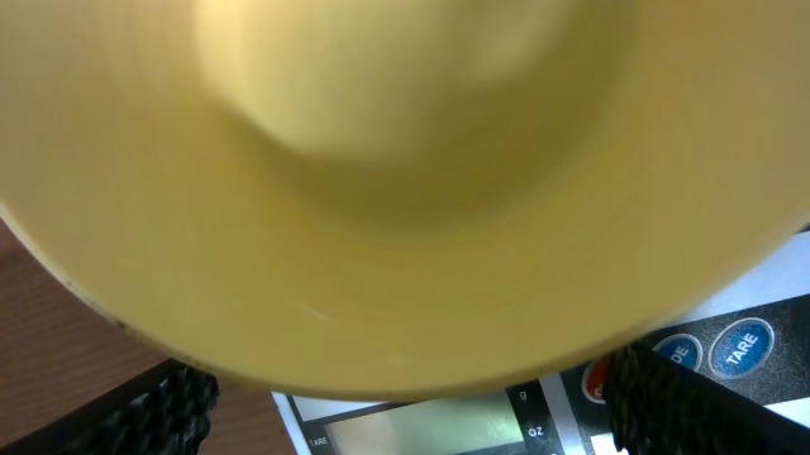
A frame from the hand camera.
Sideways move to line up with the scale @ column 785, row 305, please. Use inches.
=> Right 3.3 inches.
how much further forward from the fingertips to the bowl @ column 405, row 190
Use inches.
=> About 0.4 inches.
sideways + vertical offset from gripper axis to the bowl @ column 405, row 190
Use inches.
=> Right 0.0 inches, up 1.6 inches.
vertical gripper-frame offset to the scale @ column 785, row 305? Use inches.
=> Up 0.7 inches.
